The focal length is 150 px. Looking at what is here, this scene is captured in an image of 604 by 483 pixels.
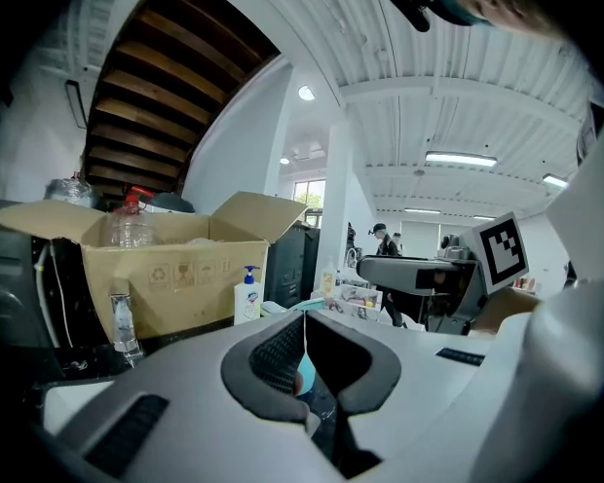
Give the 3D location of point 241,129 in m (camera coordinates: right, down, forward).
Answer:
(-0.519, -0.959, 1.016)

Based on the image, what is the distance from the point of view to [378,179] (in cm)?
331.1

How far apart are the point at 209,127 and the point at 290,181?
275.1cm

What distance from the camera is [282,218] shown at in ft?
2.03

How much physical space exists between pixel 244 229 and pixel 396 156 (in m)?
2.98

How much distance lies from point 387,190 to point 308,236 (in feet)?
11.56

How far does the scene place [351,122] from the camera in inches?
59.52

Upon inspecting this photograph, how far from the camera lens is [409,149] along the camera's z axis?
76.09 inches

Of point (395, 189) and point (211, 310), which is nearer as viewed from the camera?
point (211, 310)

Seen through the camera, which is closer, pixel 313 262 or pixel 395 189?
pixel 313 262

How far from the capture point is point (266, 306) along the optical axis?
54.9 centimetres

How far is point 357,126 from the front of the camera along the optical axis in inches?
66.24

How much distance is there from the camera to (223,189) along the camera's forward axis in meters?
1.04

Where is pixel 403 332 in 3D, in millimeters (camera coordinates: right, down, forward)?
(55, 50, 63)

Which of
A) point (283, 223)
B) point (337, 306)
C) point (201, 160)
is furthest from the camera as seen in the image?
point (201, 160)

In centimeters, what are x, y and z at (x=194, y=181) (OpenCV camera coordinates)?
(-127.9, -70.9, 144.5)

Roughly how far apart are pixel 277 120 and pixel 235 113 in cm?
78.9

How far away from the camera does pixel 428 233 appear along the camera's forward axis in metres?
4.04

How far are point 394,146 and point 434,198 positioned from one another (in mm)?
2731

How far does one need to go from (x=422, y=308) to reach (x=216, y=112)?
1.92 meters

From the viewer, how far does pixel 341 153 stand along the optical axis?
146.3 centimetres

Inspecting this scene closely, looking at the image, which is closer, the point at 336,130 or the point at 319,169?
the point at 336,130

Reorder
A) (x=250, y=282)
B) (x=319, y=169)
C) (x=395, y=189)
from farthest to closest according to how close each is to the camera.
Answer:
(x=395, y=189) > (x=319, y=169) > (x=250, y=282)
